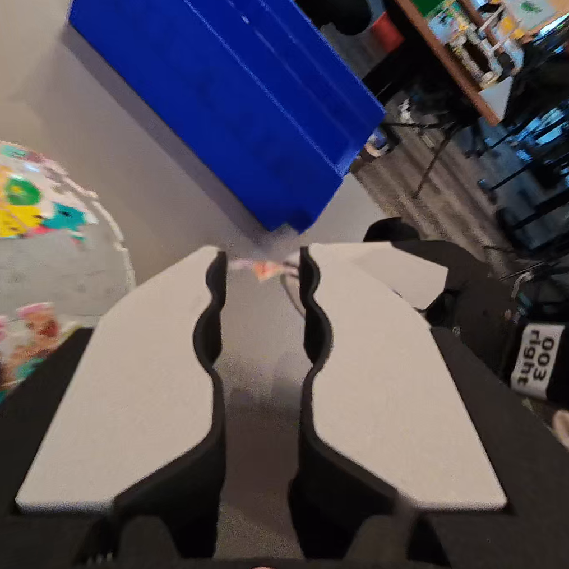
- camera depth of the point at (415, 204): 266 cm
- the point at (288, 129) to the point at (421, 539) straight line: 35 cm
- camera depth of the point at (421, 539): 6 cm
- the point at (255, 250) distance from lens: 42 cm
